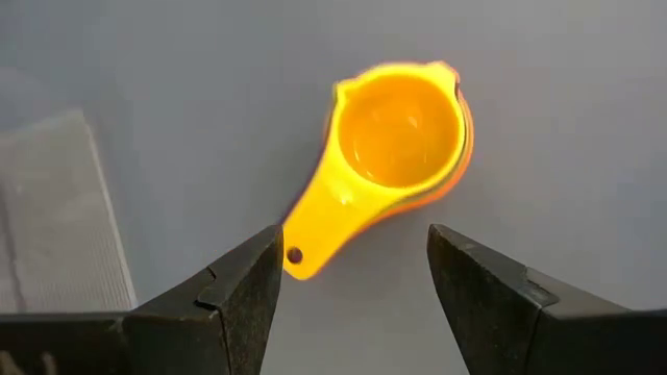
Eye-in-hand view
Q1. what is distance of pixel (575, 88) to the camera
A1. 235 mm

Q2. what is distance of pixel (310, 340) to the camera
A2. 231 mm

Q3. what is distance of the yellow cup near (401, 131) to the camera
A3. 203 mm

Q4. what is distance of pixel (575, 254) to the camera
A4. 221 mm

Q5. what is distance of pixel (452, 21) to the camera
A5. 252 mm

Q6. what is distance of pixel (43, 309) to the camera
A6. 255 mm

